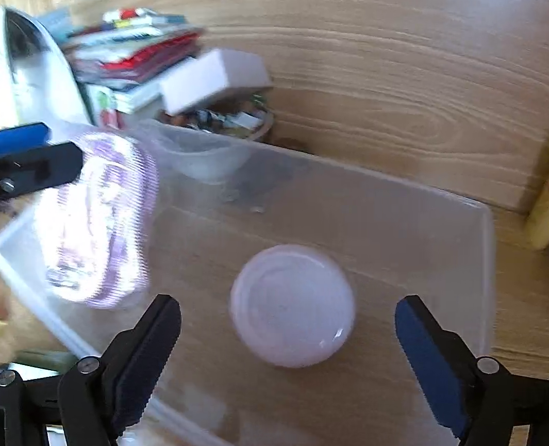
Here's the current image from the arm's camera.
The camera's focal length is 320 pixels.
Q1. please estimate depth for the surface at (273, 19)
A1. approximately 24.4 centimetres

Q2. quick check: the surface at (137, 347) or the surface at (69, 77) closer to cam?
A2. the surface at (137, 347)

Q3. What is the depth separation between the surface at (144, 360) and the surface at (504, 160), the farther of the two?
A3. approximately 15.2 centimetres

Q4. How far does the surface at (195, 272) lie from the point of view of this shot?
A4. approximately 22.3 centimetres

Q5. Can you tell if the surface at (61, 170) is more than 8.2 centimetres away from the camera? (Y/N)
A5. Y

